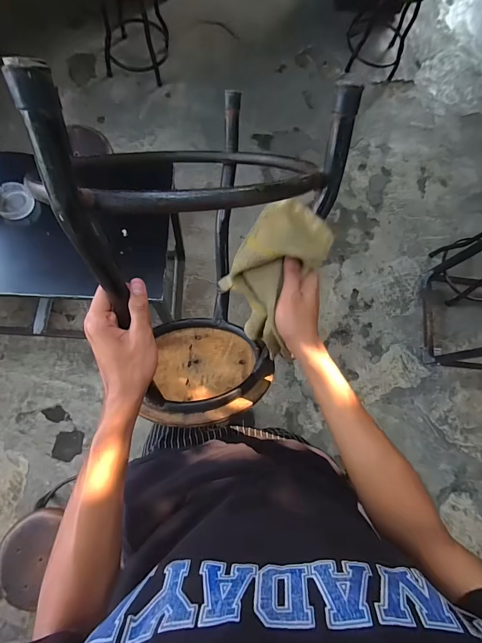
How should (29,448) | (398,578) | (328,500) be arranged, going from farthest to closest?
(29,448), (328,500), (398,578)

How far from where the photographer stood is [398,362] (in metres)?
1.549

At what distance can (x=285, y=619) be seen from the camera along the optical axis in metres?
0.212

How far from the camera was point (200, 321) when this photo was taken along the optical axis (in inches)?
25.15

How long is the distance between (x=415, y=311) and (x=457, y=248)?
0.333 m

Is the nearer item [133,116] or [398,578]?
[398,578]

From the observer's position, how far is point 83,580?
0.325m

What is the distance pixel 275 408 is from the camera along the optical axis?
4.789ft

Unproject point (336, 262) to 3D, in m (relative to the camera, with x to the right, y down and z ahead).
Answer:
(0.461, -0.285, 1.615)

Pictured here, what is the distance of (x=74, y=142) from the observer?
1218 millimetres

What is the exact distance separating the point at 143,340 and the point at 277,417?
1.205 metres

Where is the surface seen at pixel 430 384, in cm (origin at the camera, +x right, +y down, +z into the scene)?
(86.5, 28.8, 153.1)

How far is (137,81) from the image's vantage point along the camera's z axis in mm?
1726

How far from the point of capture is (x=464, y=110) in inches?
69.90

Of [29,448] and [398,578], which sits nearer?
[398,578]

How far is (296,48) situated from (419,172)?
0.925m

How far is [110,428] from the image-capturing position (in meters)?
0.342

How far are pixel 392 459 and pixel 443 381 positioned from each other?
1384mm

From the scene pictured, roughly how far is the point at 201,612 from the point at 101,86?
2.121m

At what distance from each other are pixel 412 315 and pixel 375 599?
156.4 cm

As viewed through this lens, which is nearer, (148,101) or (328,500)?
(328,500)

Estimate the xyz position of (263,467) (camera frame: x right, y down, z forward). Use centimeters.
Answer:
(2.9, 18.7, 43.0)

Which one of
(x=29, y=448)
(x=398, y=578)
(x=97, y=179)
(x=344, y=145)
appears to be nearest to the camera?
(x=398, y=578)
